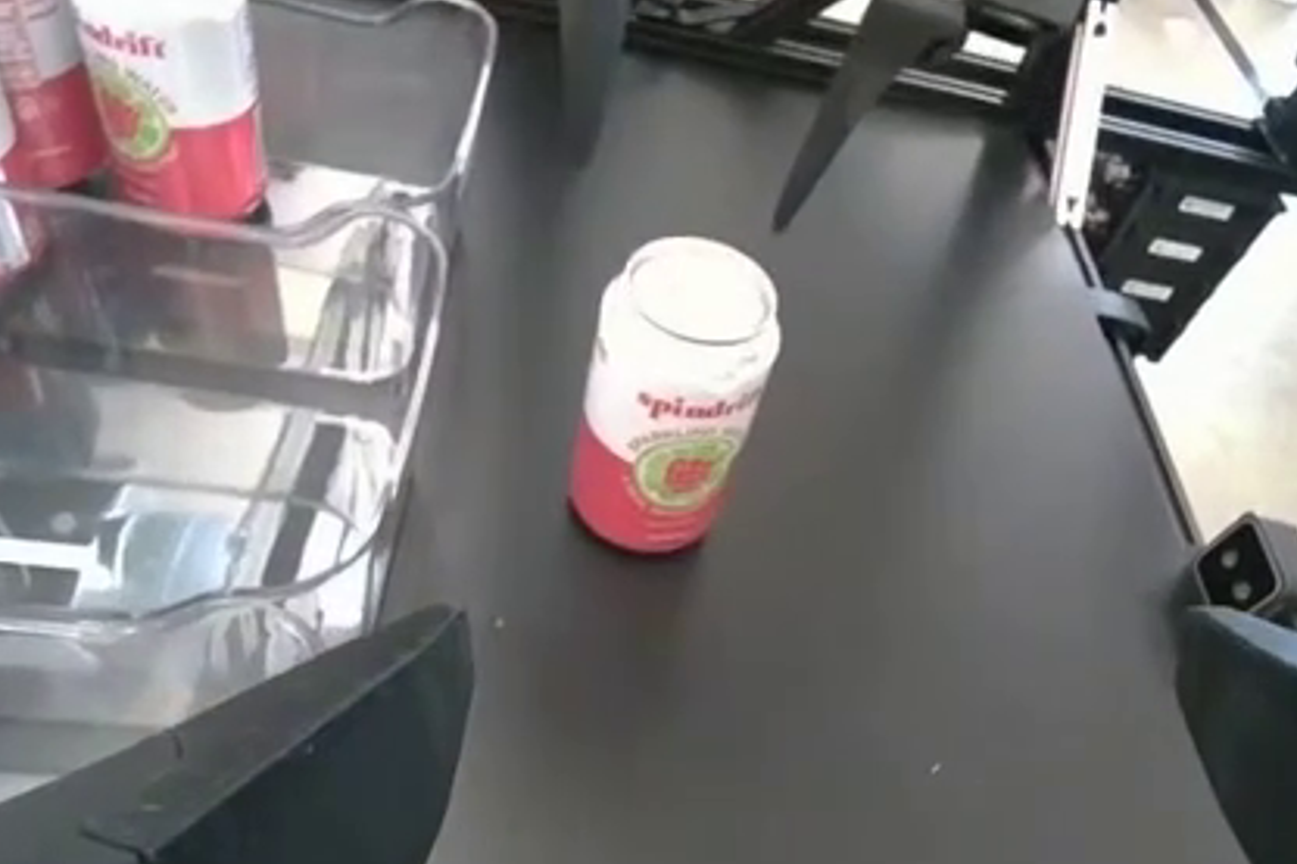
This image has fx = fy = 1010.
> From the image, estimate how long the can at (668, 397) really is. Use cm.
Best guess, 12.7 cm.
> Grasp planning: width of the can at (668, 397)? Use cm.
I'd say 6.2 cm.
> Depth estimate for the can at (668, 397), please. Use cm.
Estimated at 35.4 cm.
